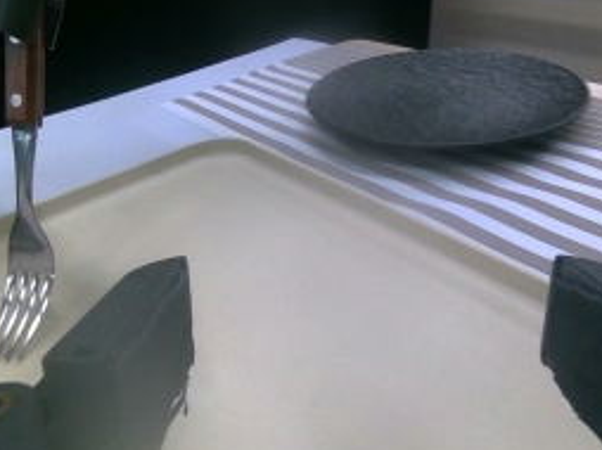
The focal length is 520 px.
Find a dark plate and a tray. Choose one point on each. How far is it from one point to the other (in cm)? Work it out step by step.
Dark plate: at (442, 95), depth ~ 42.1 cm
Tray: at (380, 425), depth ~ 18.4 cm
Offset in the image plane ~ 20.6 cm
Depth offset = 42.1 - 18.4 = 23.7 cm
Straight-line distance = sqrt(offset in the image plane**2 + depth offset**2) = sqrt(20.6**2 + 23.7**2) = 31.4 cm
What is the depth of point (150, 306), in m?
0.078
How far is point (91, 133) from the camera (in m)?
0.440
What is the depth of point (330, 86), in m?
0.427
